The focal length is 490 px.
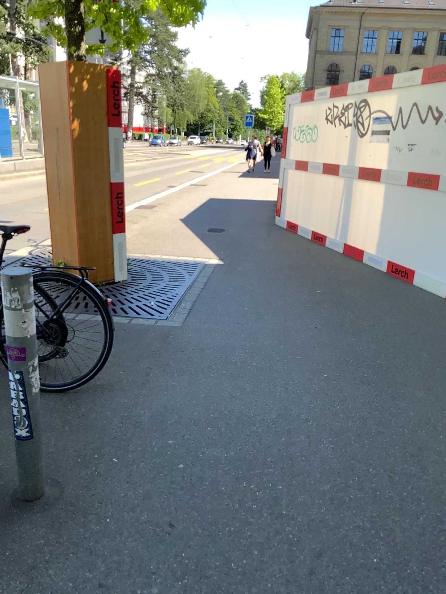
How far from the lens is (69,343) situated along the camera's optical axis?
3.24 metres

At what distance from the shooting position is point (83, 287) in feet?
9.43

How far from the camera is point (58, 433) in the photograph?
2436 mm

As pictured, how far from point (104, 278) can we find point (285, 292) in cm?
181

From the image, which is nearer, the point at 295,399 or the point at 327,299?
the point at 295,399

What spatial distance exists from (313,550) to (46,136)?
4226 mm

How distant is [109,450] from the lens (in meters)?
2.33

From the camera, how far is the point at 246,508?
6.53 feet

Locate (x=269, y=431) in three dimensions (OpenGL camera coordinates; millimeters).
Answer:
(232, -697, -2521)

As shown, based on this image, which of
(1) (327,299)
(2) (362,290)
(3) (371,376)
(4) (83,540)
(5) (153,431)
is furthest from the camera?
(2) (362,290)

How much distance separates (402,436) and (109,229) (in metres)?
3.46

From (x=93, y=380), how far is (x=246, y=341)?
1189mm

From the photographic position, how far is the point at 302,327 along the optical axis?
3.93m

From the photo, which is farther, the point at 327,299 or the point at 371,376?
the point at 327,299

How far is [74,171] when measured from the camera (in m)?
4.61

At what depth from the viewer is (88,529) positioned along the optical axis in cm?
186

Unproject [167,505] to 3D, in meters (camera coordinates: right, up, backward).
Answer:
(-0.23, -0.85, -1.99)

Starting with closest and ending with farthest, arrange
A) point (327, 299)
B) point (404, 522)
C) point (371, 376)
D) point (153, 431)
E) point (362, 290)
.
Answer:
point (404, 522) → point (153, 431) → point (371, 376) → point (327, 299) → point (362, 290)

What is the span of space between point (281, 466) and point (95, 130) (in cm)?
346

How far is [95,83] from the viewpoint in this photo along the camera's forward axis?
434cm

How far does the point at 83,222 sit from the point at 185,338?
1.82 meters

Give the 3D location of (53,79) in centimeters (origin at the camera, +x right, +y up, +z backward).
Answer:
(-152, 193, -441)
